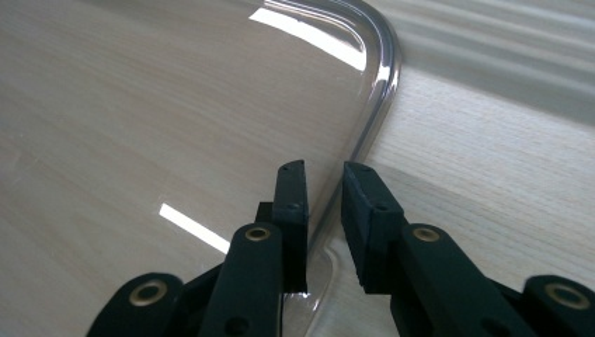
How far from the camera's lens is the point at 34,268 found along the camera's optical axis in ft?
0.499

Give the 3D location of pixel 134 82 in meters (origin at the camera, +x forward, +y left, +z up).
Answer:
(0.156, 0.084, 0.044)

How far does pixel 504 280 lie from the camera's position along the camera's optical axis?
10.0 centimetres

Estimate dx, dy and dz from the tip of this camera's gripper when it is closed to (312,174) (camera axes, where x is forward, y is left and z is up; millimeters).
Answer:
(8, 3, 4)

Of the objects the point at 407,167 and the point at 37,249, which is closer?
the point at 407,167

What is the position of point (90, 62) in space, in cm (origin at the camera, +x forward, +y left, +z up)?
(16.7, 11.4, 5.8)

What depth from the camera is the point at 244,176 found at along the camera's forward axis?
13.1 centimetres

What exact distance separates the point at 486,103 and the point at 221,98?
0.357ft

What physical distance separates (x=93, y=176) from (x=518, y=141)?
0.187 m

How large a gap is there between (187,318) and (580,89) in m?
0.139

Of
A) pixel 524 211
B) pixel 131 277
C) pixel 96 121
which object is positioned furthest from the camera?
pixel 96 121

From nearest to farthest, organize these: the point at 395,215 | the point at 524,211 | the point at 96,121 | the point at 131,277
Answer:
1. the point at 395,215
2. the point at 524,211
3. the point at 131,277
4. the point at 96,121

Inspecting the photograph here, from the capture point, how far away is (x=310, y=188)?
0.358 ft

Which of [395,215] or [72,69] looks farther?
[72,69]

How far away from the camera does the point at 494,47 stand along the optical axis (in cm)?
11.4

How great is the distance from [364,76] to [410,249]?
0.081 m

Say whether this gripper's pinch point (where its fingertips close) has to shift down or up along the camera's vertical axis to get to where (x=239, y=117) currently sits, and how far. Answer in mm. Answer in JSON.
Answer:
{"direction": "up", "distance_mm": 29}

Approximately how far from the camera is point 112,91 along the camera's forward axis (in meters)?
0.159

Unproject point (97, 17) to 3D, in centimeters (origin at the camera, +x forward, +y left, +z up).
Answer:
(17.2, 11.3, 8.6)

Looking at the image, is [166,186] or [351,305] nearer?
[351,305]

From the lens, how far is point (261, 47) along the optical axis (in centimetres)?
14.0

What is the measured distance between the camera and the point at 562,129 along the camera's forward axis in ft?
0.339

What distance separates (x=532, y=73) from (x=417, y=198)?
0.199ft

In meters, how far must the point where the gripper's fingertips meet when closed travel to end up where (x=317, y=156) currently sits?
0.016

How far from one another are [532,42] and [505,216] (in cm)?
6.5

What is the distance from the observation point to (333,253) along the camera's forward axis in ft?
0.378

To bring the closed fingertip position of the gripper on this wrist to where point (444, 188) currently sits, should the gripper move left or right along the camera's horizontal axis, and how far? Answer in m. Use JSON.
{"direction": "right", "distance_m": 0.044}
